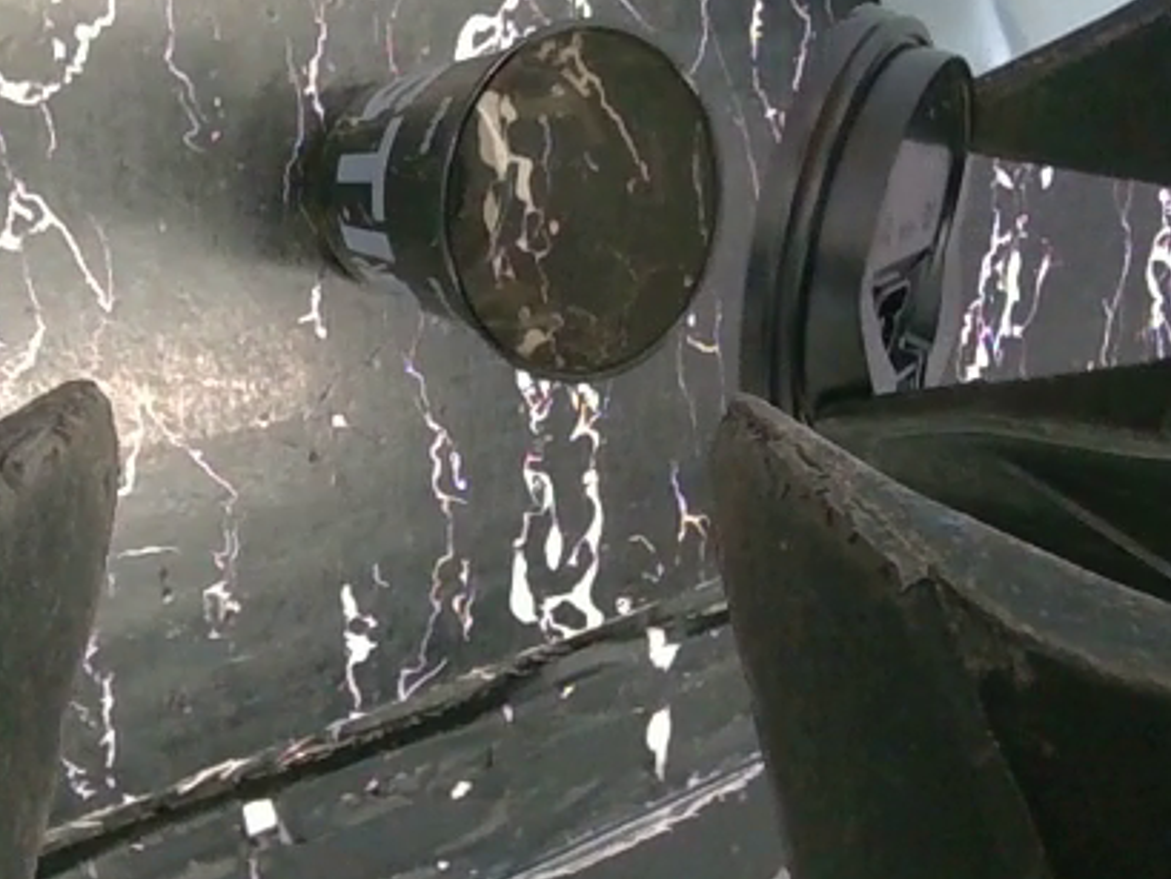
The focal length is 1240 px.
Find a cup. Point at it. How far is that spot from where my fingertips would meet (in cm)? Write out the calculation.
Where the fingertips would meet: at (407, 417), depth ≈ 14.9 cm
Cup: at (513, 178), depth ≈ 28.1 cm
Ahead = object depth - fingertip depth = 28.1 - 14.9 = 13.2 cm
Right of the fingertips ≈ 2.2 cm
Down from the fingertips ≈ -3.8 cm
Straight-line distance = sqrt(ahead^2 + right^2 + down^2) = sqrt(13.2^2 + 2.2^2 + (-3.8)^2) = 13.9 cm
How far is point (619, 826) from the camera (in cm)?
46.0
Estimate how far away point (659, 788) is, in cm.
47.3
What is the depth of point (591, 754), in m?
0.452
